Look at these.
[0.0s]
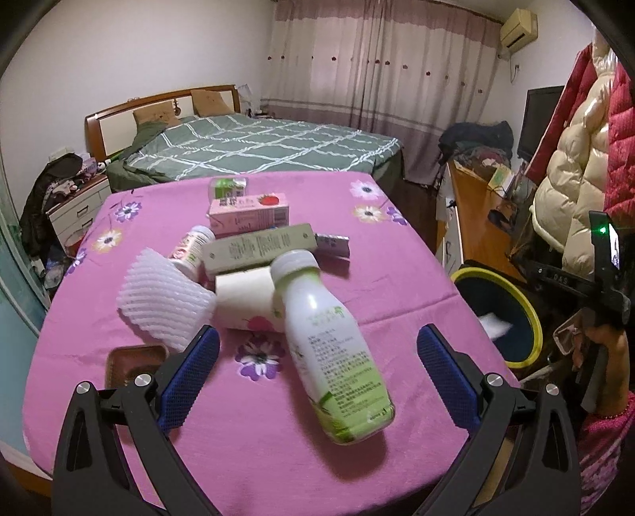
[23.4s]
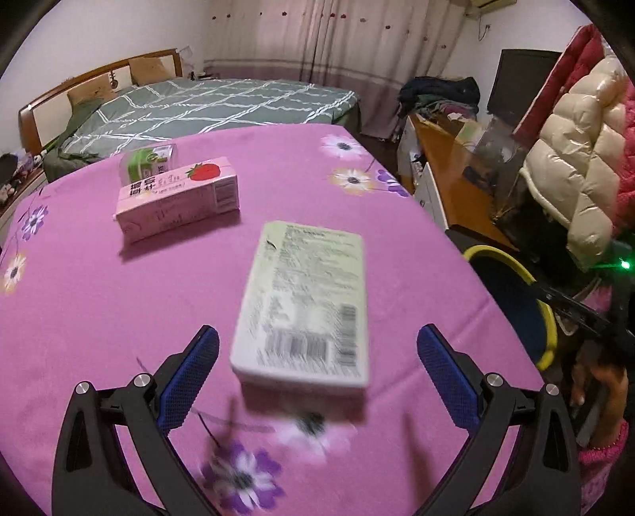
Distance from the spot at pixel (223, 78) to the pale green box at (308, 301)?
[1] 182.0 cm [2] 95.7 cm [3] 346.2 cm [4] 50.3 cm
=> [3]
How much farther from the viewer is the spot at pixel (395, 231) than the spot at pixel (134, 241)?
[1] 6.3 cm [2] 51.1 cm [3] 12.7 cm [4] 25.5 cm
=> [1]
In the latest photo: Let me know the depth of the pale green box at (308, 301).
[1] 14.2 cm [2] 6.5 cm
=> [1]
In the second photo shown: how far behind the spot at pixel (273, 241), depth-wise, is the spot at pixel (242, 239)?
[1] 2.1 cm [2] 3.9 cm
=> [2]
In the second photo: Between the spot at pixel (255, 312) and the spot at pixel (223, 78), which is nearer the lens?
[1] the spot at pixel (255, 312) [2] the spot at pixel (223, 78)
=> [1]
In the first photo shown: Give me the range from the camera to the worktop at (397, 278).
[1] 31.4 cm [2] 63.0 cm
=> [1]
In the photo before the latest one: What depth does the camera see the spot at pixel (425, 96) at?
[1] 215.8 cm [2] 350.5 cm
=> [1]
